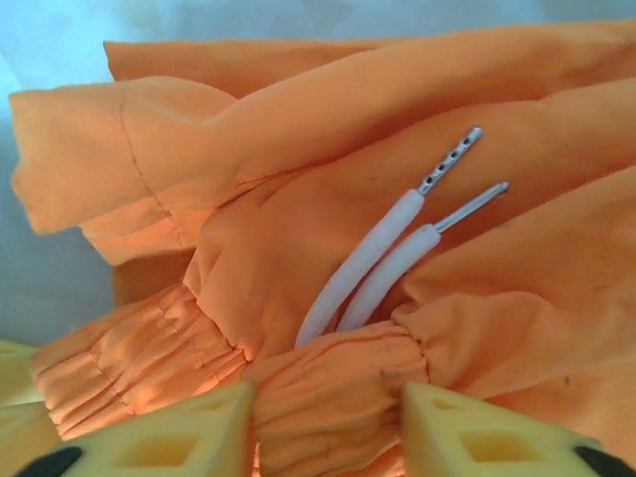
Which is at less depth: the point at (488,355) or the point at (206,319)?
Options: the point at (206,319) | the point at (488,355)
the point at (488,355)
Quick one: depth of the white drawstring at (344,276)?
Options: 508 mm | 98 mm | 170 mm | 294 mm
98 mm
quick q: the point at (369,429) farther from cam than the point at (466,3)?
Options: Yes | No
No
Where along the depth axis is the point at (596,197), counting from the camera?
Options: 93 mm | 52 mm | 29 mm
93 mm
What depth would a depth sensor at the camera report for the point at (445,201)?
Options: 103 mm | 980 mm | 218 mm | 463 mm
103 mm
